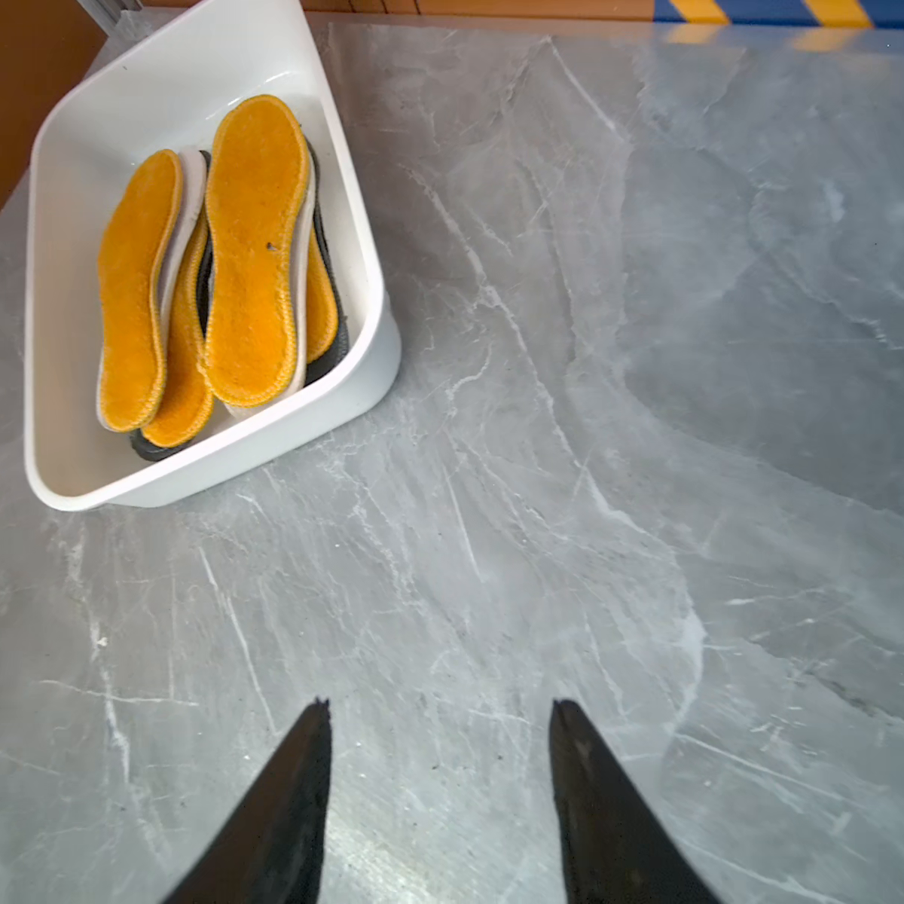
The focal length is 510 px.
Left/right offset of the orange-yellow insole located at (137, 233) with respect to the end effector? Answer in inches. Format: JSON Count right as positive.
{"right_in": -9.1}
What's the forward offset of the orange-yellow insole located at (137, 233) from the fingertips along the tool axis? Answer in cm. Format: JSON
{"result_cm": 34.1}
